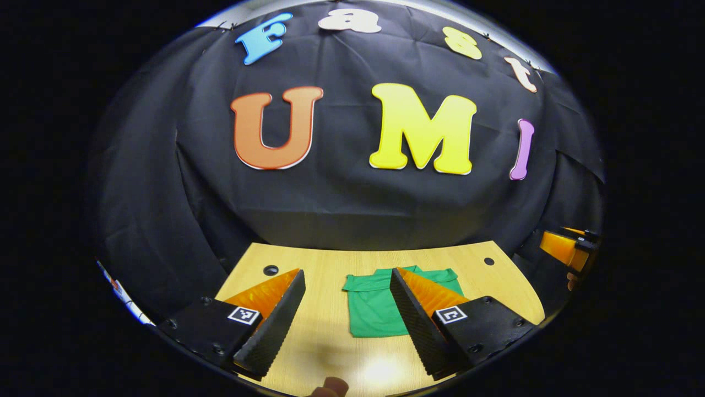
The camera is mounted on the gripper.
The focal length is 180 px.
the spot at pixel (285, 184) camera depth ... 487 millimeters.
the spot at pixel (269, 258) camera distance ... 547 millimeters.
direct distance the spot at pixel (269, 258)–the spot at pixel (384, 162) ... 522 millimeters.
